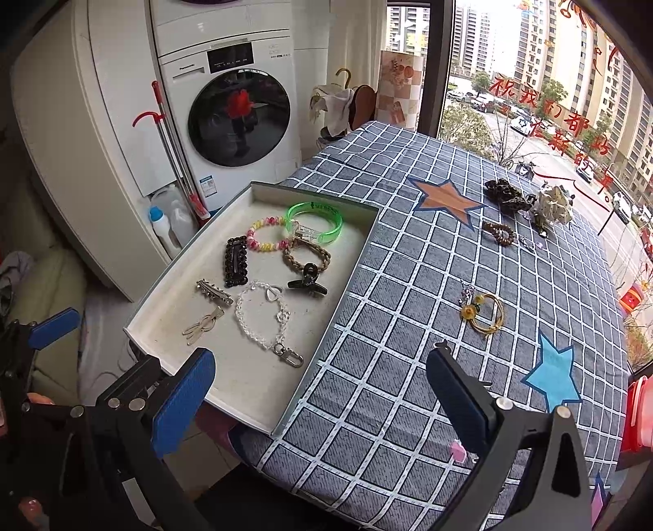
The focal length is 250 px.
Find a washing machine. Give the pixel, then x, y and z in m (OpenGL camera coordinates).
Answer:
(241,119), at (-0.354, 0.725, -0.932)

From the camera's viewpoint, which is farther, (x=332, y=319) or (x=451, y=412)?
(x=332, y=319)

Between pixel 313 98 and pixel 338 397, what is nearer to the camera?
pixel 338 397

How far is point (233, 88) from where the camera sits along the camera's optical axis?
2.625 ft

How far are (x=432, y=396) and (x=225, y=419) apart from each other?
0.659 ft

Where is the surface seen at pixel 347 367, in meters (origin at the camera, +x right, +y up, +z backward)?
(0.027, -0.086, -0.232)

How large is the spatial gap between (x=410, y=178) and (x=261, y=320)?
14.56 inches

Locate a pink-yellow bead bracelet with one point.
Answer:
(265, 239)

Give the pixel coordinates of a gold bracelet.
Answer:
(485, 312)

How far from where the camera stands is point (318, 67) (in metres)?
0.99

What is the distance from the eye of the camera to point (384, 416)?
201 millimetres

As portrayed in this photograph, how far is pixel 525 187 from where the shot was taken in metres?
0.45

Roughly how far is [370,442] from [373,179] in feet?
1.33

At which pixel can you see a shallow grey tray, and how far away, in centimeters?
(163, 322), 26.3 centimeters

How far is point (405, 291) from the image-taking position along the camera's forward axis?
282mm

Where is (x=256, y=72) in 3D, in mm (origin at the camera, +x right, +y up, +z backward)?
(-277, 903, -796)

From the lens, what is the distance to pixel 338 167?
0.45 metres

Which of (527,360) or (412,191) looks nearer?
(527,360)

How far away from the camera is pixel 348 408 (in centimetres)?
20.7

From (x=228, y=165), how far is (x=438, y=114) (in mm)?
1070

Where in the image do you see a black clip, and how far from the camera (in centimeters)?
(236,261), 30.4 centimeters

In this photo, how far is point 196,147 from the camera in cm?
92.3

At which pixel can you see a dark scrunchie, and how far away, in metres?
(506, 194), 0.362 metres
